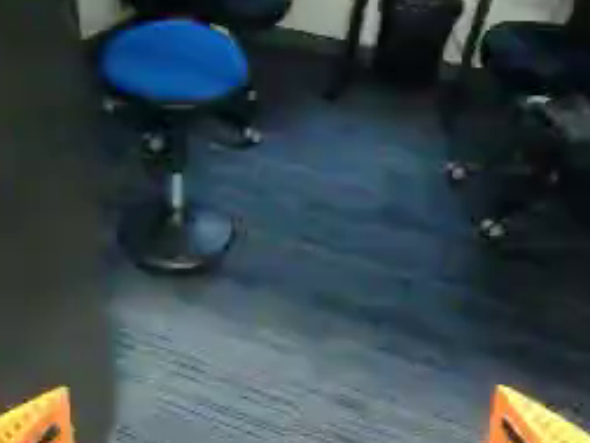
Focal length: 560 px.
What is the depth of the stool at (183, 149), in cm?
132.4
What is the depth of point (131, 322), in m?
1.359
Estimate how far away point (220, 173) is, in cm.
193.1
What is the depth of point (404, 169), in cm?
208.5
